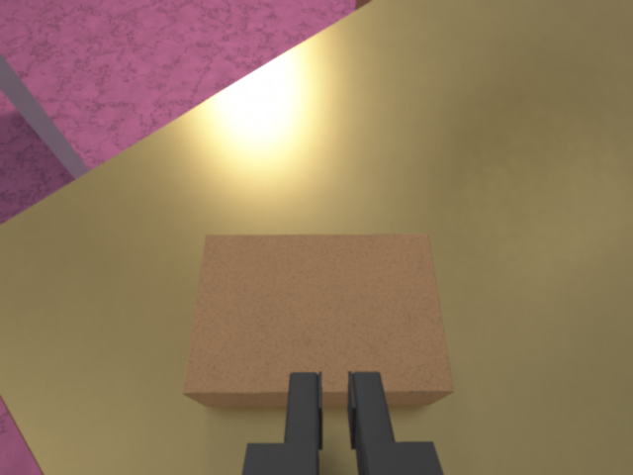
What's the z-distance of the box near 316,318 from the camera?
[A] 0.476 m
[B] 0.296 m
B
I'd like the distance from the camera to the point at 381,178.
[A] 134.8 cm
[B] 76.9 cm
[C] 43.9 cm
C
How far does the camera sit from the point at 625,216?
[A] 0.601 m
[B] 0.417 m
B
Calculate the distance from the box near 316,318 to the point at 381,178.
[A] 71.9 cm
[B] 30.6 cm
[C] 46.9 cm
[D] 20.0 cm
D
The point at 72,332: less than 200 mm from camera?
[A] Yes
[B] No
B
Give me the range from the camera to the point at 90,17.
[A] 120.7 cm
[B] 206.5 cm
B
